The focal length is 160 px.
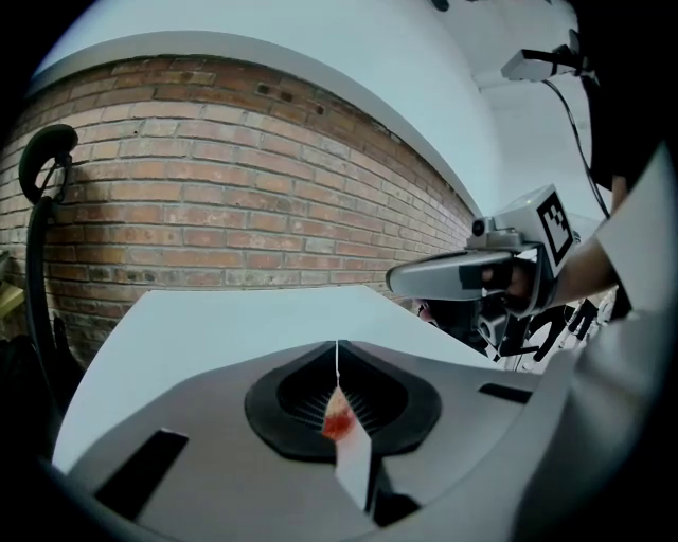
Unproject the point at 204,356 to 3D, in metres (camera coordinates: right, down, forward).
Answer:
(-0.227, 0.150, 0.203)

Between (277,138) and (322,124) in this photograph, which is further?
(322,124)

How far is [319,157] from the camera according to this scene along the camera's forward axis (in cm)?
44.6

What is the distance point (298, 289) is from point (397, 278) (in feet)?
1.500

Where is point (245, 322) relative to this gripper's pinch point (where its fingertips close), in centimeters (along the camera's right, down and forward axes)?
(-21.9, 6.9, 21.1)

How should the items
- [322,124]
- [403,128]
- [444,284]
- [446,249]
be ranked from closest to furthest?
1. [444,284]
2. [322,124]
3. [403,128]
4. [446,249]

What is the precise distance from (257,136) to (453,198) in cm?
129.4

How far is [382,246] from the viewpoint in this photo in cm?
71.5

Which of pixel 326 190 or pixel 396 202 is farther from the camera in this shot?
pixel 396 202

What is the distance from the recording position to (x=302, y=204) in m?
0.470

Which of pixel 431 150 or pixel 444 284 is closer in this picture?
pixel 444 284

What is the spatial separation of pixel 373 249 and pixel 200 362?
0.669 metres

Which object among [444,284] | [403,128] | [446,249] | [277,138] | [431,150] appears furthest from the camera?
[446,249]

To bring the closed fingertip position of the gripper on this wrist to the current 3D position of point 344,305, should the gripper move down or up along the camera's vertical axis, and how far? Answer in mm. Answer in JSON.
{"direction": "down", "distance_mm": 65}

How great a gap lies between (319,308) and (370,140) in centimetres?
64.1

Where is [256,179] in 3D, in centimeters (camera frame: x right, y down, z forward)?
(-22.5, -24.5, 37.8)

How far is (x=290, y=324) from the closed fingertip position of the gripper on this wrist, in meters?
0.286

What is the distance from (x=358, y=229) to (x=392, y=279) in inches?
19.95

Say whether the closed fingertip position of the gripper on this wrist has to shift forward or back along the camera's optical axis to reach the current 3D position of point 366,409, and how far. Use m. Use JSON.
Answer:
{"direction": "back", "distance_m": 0.033}

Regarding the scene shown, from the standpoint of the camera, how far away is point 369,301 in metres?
0.559

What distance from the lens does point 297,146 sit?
40.1 centimetres

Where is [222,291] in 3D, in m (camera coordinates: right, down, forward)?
(-0.341, 0.069, 0.409)

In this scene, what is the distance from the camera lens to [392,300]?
89.3 centimetres

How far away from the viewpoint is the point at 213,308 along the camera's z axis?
1.070 ft

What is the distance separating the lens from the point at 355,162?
1.690 feet

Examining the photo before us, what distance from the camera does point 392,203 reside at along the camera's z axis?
67.1cm

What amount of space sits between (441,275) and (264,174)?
1.569 ft
